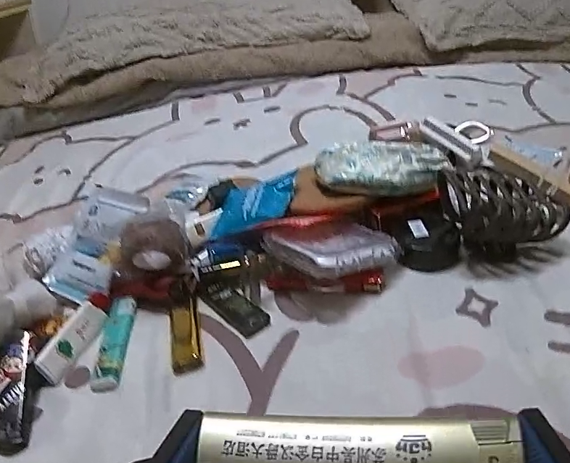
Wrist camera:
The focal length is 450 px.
**Question:** Can you measure pixel 492,279 to pixel 102,236, in cm?
**Answer:** 29.5 cm

**Question:** If you measured from the camera, would pixel 296,351 or pixel 228,41 be closer?
**Answer:** pixel 296,351

**Question:** Between pixel 296,351 and pixel 120,138, how far is it, in cm?
**Answer:** 50.8 cm

